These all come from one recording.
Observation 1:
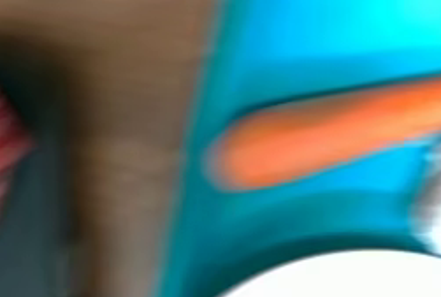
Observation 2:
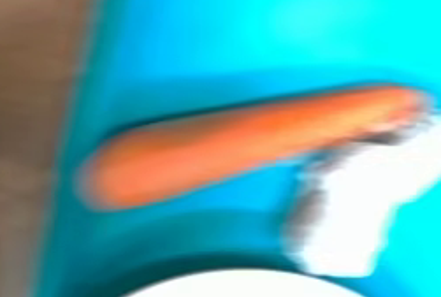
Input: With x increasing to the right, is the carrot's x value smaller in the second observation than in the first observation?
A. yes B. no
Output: A
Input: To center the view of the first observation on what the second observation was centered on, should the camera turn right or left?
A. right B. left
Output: A
